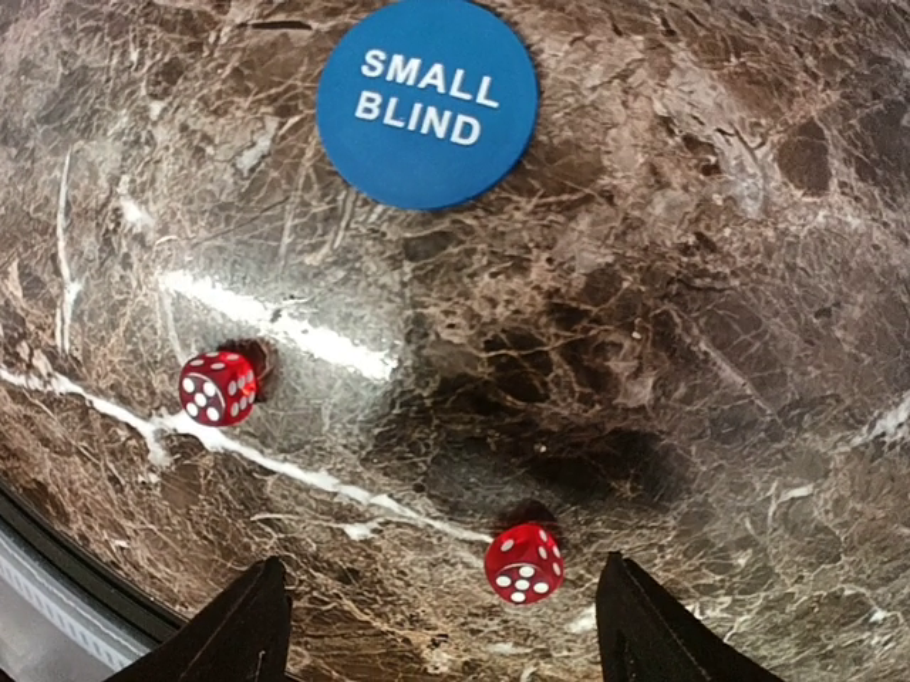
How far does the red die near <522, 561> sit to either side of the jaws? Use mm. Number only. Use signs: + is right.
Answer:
19
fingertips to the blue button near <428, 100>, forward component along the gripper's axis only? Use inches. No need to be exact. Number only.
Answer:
2
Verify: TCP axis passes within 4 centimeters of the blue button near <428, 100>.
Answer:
no
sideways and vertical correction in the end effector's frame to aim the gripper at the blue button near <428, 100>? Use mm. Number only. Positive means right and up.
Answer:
[-3, 92]
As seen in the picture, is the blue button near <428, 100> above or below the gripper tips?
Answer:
above
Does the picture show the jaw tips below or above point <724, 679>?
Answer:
above
